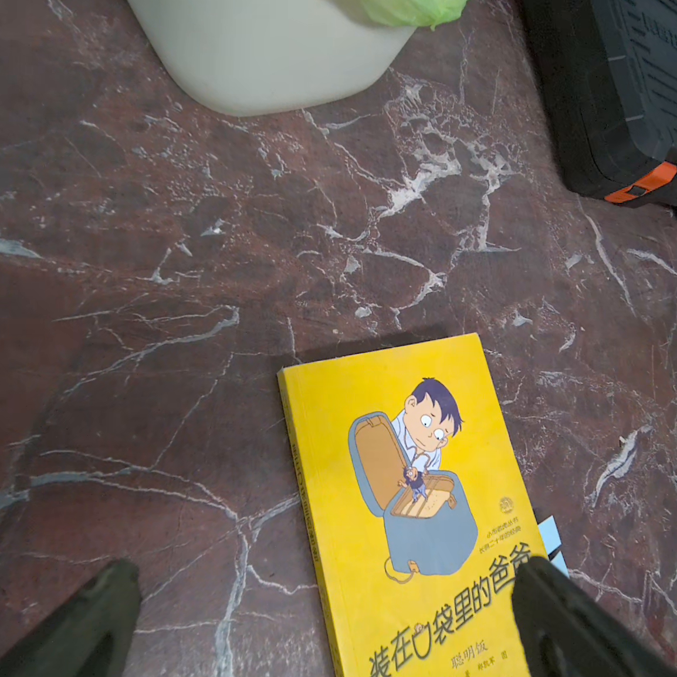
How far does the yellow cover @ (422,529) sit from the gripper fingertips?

Around 15.5 cm

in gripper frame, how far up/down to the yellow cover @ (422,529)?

10.4 cm down

